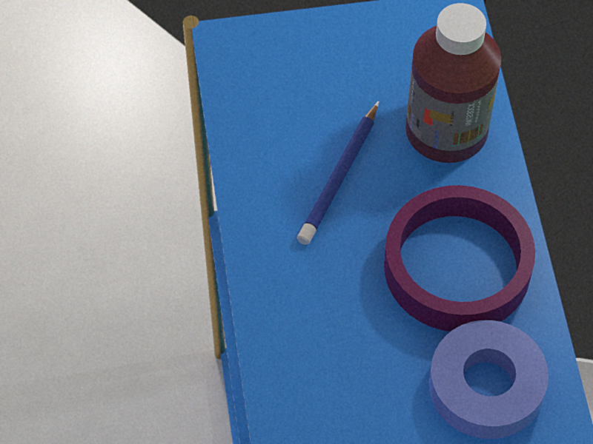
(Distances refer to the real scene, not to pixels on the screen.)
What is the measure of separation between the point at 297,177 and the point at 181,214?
61.4 cm

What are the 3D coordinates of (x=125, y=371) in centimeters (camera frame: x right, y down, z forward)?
(-16.6, 14.6, 160.6)

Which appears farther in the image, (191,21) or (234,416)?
(234,416)

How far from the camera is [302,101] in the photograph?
1.126 meters

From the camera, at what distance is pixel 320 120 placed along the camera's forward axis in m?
1.118

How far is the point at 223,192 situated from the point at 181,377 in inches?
21.45

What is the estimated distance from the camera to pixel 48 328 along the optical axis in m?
1.630

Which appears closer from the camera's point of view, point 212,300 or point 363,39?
point 363,39

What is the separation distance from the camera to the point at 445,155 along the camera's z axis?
3.585 feet

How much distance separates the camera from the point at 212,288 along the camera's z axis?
148.8 centimetres

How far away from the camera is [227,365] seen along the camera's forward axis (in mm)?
1595

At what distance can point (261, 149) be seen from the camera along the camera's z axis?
1106 millimetres

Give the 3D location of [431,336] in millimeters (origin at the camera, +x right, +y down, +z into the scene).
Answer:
(85, 72, 1035)

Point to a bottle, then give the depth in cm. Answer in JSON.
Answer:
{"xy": [453, 86], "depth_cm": 103.0}

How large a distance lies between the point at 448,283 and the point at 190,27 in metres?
0.267

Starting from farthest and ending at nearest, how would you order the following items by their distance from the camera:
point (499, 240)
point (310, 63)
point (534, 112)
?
point (534, 112)
point (310, 63)
point (499, 240)

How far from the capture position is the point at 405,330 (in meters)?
1.037

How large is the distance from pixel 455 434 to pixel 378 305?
0.099 meters
